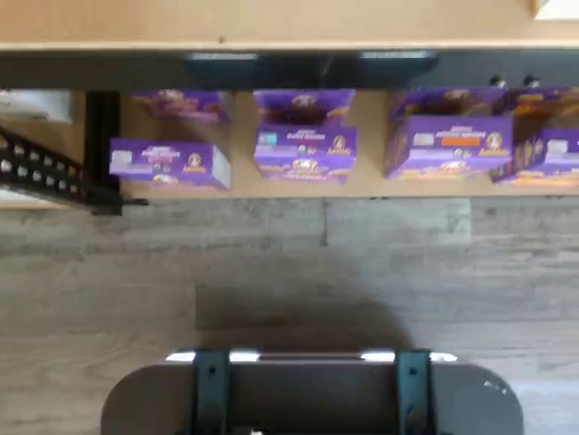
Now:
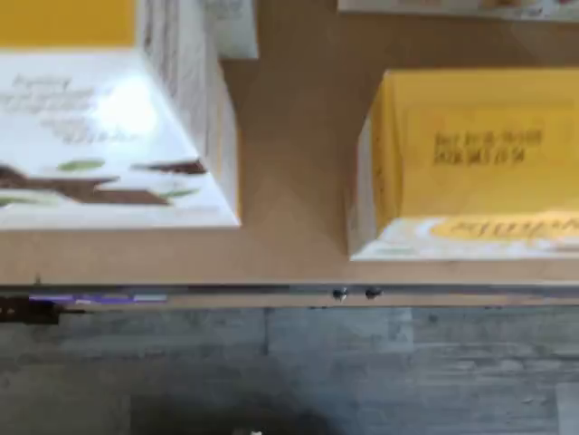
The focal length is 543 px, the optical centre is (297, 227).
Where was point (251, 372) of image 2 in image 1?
[311, 262]
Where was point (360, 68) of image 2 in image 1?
out of view
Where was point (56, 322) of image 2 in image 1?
[120, 213]
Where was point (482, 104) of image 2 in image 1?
out of view
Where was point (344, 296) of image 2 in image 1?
[502, 82]
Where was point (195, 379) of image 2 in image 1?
[256, 268]
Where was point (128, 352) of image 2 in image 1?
[190, 242]
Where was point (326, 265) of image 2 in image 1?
[508, 24]
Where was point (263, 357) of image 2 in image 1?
[322, 248]
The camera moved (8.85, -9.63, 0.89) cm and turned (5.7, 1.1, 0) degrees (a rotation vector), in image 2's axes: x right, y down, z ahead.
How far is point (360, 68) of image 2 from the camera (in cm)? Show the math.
In image 1: out of view, so can't triangulate
Depth ≈ 30.2 cm
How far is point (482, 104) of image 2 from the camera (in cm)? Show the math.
In image 1: out of view, so can't triangulate
Depth ≈ 15.9 cm
